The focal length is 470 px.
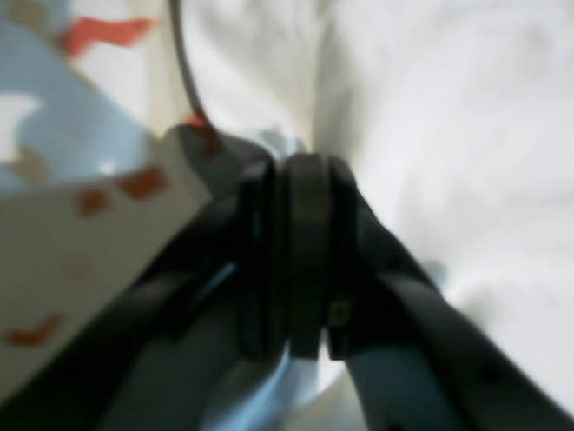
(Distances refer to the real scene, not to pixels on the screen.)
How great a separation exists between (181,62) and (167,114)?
1.3 cm

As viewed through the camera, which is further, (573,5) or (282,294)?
(573,5)

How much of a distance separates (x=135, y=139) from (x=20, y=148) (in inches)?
0.96

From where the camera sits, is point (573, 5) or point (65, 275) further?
point (573, 5)

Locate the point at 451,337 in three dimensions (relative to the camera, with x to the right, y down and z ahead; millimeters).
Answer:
(24, 18, 68)

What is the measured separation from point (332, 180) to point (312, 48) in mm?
36

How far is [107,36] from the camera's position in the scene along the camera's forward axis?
0.359 ft

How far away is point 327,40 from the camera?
115 millimetres

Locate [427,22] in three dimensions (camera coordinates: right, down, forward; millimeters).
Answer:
(37, -51, 124)

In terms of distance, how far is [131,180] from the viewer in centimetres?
11.2

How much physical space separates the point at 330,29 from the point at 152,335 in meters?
0.084

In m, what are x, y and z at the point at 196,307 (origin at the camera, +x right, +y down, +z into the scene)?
(-0.015, 0.015, 0.078)

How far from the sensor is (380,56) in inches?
4.71

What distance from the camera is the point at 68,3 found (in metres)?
0.107

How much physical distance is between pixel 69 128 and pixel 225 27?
0.141ft

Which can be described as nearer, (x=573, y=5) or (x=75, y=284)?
(x=75, y=284)

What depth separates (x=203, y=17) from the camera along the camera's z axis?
4.46 inches

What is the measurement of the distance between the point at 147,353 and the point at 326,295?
4.0 cm

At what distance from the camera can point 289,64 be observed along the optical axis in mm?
114

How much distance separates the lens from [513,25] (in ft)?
0.440

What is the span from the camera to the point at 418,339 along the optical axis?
0.223ft
